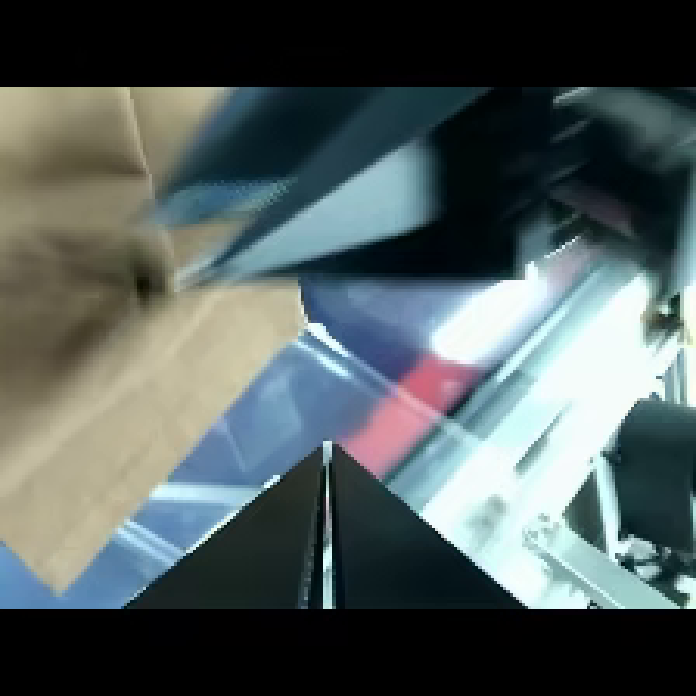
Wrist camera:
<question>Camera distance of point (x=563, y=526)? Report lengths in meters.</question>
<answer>0.613 m</answer>
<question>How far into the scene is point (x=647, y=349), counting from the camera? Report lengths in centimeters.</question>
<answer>77.4 cm</answer>
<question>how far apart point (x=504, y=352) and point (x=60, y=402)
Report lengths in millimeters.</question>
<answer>388 mm</answer>
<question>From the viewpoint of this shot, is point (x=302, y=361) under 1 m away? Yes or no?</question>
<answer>Yes</answer>
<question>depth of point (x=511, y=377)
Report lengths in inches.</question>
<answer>23.8 in</answer>
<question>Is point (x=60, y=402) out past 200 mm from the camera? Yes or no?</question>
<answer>Yes</answer>
